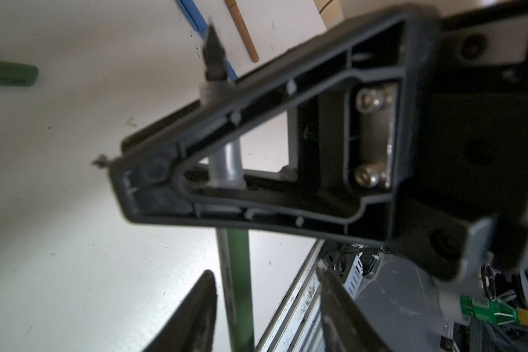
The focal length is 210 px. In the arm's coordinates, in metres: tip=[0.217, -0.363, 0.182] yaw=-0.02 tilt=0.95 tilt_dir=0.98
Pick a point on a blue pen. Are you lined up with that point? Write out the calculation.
Blue pen: pixel (192, 16)
Where the gripper would land if lowered straight down: (267, 284)
Offset right in the image ≈ -0.009 m
Offset up in the image ≈ 0.272 m
Image right, in the arm's axes = (cos(yaw), sin(yaw)) = (cos(-0.02), sin(-0.02)) = (1.000, -0.020)
Image up, in the arm's axes = (-sin(yaw), cos(yaw)) = (0.020, 1.000)
Move = offset right × image right + offset up × image up = -0.009 × (1.000, -0.020) + 0.272 × (0.020, 1.000) = (-0.004, 0.272) m
New position = tip + move = (0.217, -0.363) + (-0.004, 0.272) = (0.213, -0.091) m
Length of the move = √((-0.004)² + 0.272²) = 0.272 m
Lined up (within 0.02 m)? 0.272 ≥ 0.02, so no
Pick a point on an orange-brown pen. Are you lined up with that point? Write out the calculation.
Orange-brown pen: pixel (239, 20)
Where the gripper would land if lowered straight down: (267, 284)
Offset right in the image ≈ 0.056 m, after correcting for the viewing angle (in raw pixels, the point is left of the landing spot)
Offset up in the image ≈ 0.309 m
Image right, in the arm's axes = (cos(yaw), sin(yaw)) = (cos(-0.02), sin(-0.02)) = (1.000, -0.020)
Image up, in the arm's axes = (-sin(yaw), cos(yaw)) = (0.020, 1.000)
Move = offset right × image right + offset up × image up = 0.056 × (1.000, -0.020) + 0.309 × (0.020, 1.000) = (0.062, 0.308) m
New position = tip + move = (0.217, -0.363) + (0.062, 0.308) = (0.279, -0.055) m
Length of the move = √(0.062² + 0.308²) = 0.314 m
Lined up (within 0.02 m)? 0.314 ≥ 0.02, so no
